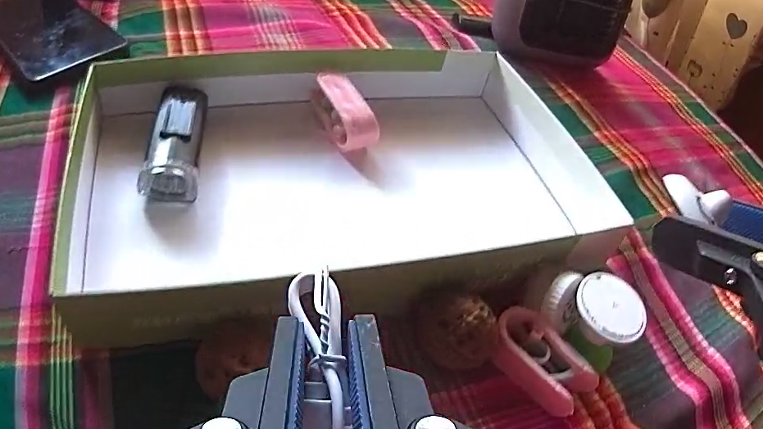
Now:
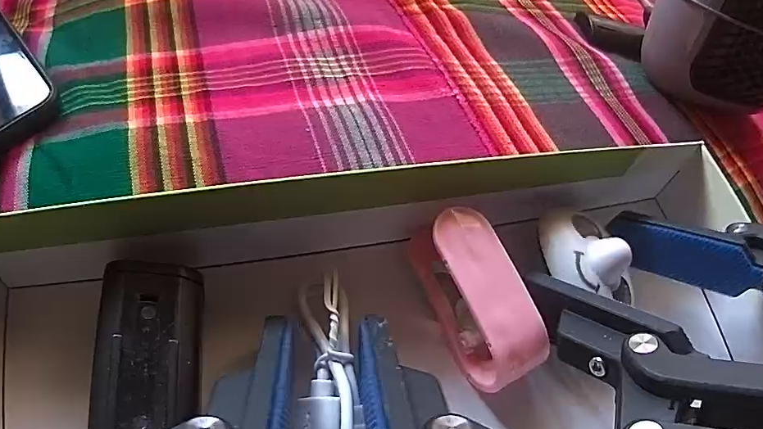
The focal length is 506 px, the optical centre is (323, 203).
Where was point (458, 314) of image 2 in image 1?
[332, 120]
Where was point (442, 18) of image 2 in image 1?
[353, 18]
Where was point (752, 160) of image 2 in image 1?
[591, 94]
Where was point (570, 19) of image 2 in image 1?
[447, 18]
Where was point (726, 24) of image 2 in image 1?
out of view
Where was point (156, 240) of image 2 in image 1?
[187, 83]
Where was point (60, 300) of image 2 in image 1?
[132, 120]
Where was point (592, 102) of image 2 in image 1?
hidden
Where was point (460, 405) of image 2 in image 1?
[334, 161]
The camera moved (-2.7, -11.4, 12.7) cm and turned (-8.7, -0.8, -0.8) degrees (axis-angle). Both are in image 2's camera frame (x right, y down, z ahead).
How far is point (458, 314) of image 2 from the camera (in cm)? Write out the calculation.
Same point in image 1: (332, 120)
Lens distortion: small
With the camera's turn undone = (332, 120) rotated by (8.7, 0.8, 0.8) degrees = (341, 39)
Shift in y = 39 - 314 = -275 px
Pixels from centre = 39 - 203 = -164 px
Depth = (focal length × move down - pixels from centre × move ahead) / shift = (506 × (-11.4) - (-164) × 12.7) / (-275) = (-5768.4 - (-2082.8)) / (-275) = -3685.6 / (-275) = 13.4 cm
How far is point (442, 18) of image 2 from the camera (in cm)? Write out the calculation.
Same point in image 1: (353, 18)
Lens distortion: too large to triangulate
Estimated depth ≈ 22.9 cm
